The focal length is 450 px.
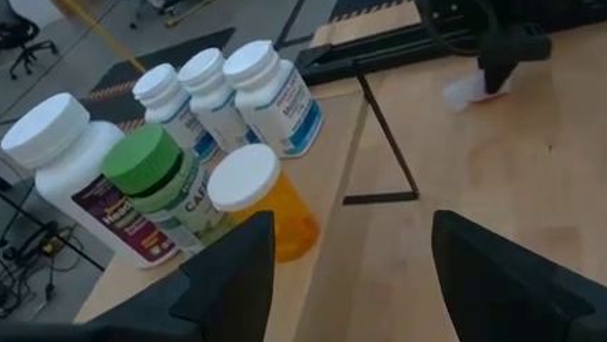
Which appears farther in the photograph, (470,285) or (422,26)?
(422,26)

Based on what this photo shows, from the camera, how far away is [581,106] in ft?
1.444

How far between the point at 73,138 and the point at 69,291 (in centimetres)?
212.1

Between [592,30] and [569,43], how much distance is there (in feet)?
0.098

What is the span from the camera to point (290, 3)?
3.247 meters

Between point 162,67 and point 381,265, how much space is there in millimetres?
267

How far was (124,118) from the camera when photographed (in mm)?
3105

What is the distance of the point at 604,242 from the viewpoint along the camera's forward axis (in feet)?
1.130

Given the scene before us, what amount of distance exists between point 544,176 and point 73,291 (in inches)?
85.35

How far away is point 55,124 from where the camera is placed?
0.879 ft

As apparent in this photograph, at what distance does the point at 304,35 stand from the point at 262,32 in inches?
16.98

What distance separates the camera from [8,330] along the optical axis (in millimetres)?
37

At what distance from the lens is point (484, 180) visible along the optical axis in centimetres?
43.6

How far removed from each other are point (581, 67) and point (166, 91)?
0.435 m

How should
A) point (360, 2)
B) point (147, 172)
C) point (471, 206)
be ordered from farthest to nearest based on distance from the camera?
1. point (360, 2)
2. point (471, 206)
3. point (147, 172)

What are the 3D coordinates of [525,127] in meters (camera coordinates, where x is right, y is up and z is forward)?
(0.232, 0.046, 0.456)

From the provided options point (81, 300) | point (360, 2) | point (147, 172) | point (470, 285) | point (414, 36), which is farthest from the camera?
point (360, 2)

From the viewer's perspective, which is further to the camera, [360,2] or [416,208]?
[360,2]

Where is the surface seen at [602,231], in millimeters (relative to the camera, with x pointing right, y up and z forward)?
(240, -49, 351)

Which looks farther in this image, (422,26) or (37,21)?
(37,21)

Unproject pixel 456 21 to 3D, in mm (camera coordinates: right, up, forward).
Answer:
(153, 149, 434)

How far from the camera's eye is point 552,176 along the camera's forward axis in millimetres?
403

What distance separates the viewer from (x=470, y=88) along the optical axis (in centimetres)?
52.9
